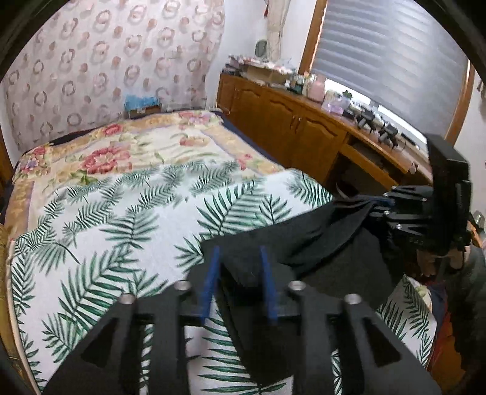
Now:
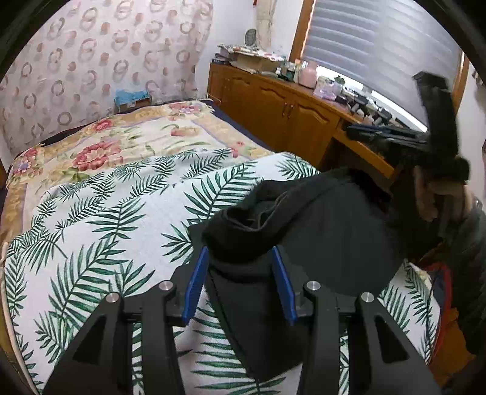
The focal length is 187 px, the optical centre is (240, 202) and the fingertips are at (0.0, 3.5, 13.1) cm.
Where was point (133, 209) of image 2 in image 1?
[146, 220]
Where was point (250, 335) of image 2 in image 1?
[256, 343]
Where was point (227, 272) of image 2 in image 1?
[237, 284]
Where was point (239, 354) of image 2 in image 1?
[244, 360]
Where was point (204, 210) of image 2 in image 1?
[215, 225]
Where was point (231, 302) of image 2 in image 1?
[240, 312]
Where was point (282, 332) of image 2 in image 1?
[284, 341]
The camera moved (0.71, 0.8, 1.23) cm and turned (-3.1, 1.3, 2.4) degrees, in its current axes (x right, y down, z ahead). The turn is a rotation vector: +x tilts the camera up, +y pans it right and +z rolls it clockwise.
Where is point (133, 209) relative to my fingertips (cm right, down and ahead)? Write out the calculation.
Same point in image 1: (146, 220)
Lens distortion: too large to triangulate
Depth: about 19.4 cm
Right of the camera: about -12.6 cm
Down from the camera: about 0.8 cm
From the fingertips = (right, down, depth) - fingertips = (-12.6, 0.8, 19.4) - (0.0, 3.5, 13.1) = (-12.6, -2.7, 6.3) cm
Between the fingers? no
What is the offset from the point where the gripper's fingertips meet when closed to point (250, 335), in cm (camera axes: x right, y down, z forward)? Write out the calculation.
Same point in image 1: (256, 343)
Lens distortion: too large to triangulate
Depth: about 11.6 cm
Right of the camera: about 0.7 cm
Down from the camera: about 10.2 cm
From the fingertips = (right, down, depth) - fingertips = (0.7, 10.2, 11.6) - (0.0, 3.5, 13.1) = (0.7, 6.7, -1.5) cm
Between the fingers? no
